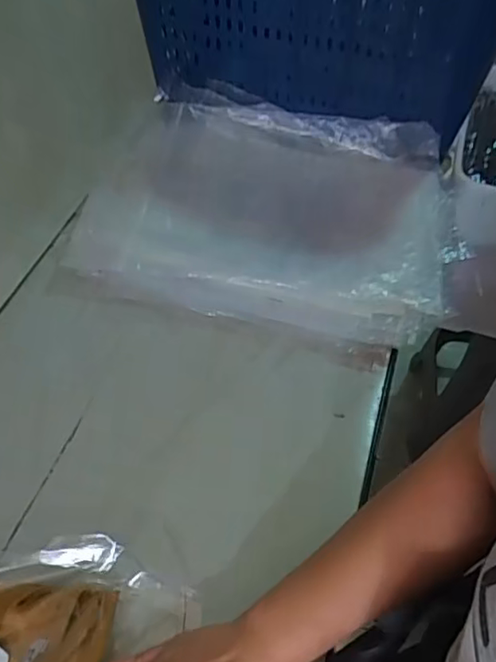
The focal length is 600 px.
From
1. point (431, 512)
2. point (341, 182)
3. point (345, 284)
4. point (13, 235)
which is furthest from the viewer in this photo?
point (13, 235)

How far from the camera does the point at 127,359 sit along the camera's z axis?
0.666 meters

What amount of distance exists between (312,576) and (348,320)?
1.117ft

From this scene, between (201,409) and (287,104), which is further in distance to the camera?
(287,104)

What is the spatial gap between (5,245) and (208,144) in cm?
61.9

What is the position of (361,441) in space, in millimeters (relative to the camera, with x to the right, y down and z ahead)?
(116, 114, 598)

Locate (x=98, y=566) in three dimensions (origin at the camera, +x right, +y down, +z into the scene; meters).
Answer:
(-0.124, 0.195, 0.482)

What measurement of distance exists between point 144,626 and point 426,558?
245mm

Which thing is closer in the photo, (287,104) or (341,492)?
(341,492)

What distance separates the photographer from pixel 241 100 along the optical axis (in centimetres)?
86.9

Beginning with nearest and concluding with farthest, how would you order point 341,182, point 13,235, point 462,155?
point 341,182 → point 462,155 → point 13,235

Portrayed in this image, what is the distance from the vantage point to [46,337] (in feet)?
2.230

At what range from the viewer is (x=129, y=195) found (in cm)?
79.0

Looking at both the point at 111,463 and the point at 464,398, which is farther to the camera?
the point at 464,398

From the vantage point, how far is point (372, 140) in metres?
0.869

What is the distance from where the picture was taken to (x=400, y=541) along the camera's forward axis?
0.389 metres

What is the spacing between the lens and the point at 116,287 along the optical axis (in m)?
0.704

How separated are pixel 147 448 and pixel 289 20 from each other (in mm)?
569

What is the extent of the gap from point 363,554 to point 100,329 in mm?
409

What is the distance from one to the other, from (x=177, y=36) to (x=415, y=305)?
1.594 feet

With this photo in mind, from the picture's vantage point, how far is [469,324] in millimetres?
1000

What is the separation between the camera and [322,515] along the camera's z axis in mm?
529

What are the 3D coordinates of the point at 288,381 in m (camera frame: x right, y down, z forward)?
(0.045, 0.057, 0.658)
